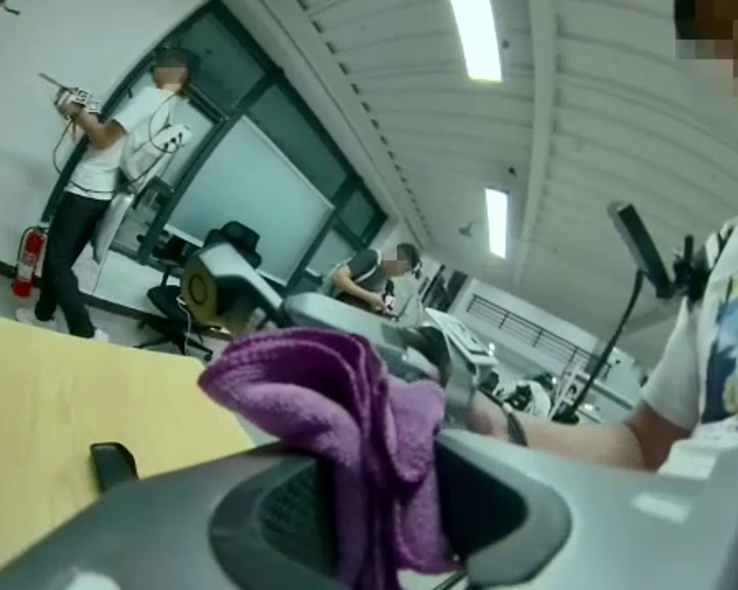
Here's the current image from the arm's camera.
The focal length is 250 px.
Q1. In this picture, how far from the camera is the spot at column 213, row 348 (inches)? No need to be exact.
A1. 79

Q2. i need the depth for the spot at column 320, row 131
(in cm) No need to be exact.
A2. 243

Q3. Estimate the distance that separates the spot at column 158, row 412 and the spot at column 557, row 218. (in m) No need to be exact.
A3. 2.90

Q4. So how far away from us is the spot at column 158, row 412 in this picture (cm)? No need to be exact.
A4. 33

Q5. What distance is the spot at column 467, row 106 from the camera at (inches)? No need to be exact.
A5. 62

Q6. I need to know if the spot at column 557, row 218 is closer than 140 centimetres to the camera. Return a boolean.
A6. false

